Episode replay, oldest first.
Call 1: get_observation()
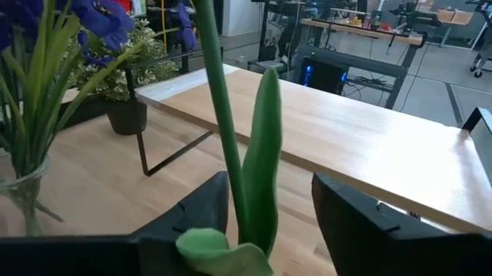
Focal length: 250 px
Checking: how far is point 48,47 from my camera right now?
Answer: 16.4cm
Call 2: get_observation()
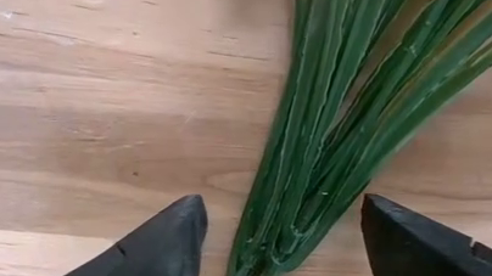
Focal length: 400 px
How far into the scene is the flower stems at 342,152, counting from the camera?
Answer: 9.6cm
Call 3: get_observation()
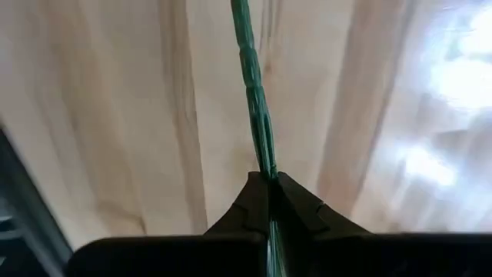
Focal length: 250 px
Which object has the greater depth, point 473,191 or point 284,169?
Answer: Point 473,191
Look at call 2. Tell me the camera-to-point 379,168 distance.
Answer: 10.9cm
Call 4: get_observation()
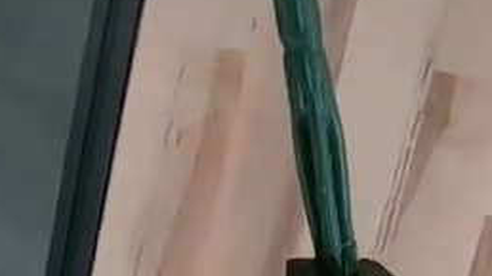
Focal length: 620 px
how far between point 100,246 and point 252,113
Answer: 9.7cm
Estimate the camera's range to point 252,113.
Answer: 29.4cm
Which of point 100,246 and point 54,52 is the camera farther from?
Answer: Point 54,52
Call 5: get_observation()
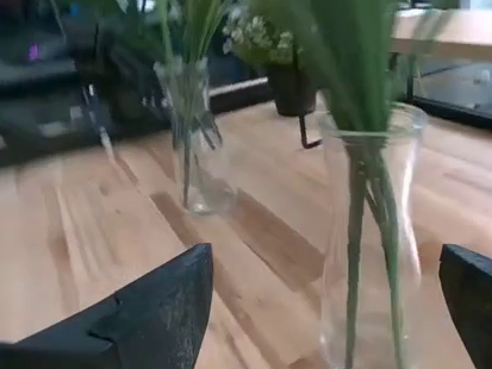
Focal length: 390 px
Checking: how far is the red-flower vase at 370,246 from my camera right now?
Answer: 17.7cm
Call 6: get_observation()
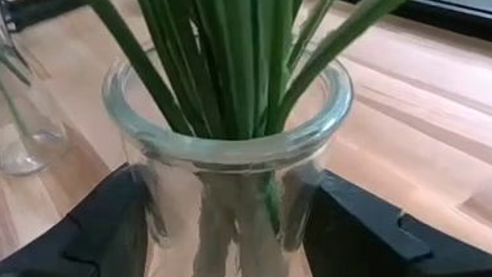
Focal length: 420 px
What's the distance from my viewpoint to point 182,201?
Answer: 8.2cm
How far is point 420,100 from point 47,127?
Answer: 28.3cm
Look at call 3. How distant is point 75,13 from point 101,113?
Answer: 4.8cm
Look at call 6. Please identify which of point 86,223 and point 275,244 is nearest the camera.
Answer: Point 86,223
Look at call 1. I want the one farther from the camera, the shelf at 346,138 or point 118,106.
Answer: Point 118,106
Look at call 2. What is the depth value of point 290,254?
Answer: 10.3cm
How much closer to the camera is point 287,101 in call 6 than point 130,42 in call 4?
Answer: 20.8cm
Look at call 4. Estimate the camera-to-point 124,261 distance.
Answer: 30.0cm
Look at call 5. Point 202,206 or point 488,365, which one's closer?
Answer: Point 488,365
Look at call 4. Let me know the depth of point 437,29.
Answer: 29.0cm
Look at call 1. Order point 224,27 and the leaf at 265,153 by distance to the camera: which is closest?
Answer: The leaf at 265,153
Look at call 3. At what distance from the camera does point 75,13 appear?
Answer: 10.7cm
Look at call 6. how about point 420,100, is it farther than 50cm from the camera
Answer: No
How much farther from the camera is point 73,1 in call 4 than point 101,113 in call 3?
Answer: 100.7cm
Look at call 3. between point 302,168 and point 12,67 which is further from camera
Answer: Point 302,168
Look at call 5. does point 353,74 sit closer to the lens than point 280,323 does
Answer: Yes
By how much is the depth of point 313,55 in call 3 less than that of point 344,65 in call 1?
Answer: 247.9cm
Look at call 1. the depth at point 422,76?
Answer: 408.6cm
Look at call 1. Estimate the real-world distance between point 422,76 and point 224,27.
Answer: 389.7cm
